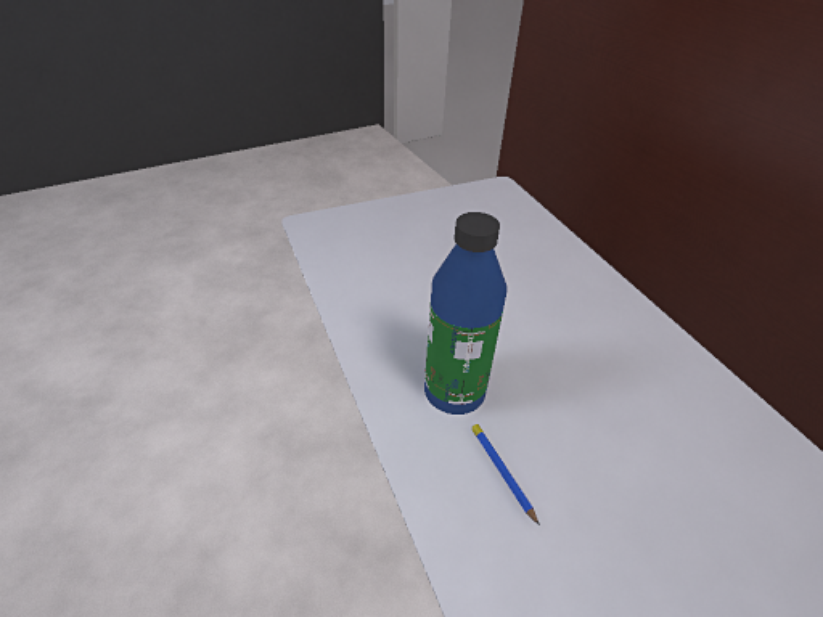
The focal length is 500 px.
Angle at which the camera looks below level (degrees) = 42
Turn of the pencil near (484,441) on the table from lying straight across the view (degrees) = 65
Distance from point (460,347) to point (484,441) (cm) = 9
